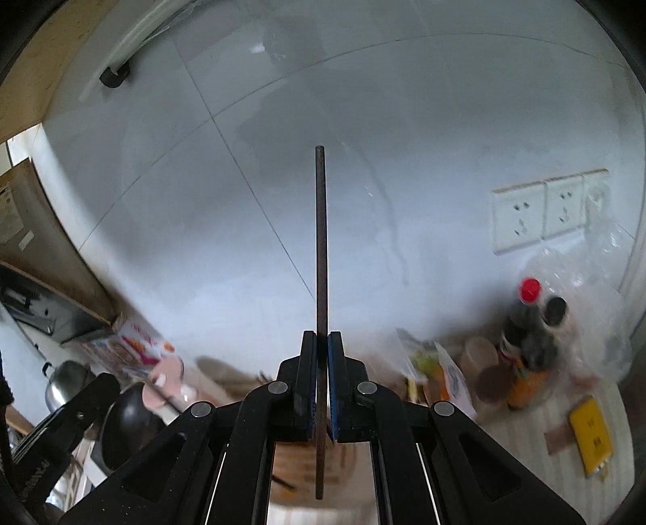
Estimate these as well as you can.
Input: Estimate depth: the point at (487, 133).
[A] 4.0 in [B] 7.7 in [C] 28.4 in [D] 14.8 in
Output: B
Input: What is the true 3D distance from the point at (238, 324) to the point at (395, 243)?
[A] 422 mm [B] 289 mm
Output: B
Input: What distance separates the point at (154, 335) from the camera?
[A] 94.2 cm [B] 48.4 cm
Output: B
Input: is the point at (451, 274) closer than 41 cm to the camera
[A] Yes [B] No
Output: A
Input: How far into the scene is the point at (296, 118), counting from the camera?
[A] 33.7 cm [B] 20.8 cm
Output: B
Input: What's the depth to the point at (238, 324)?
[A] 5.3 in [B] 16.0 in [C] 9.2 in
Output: B
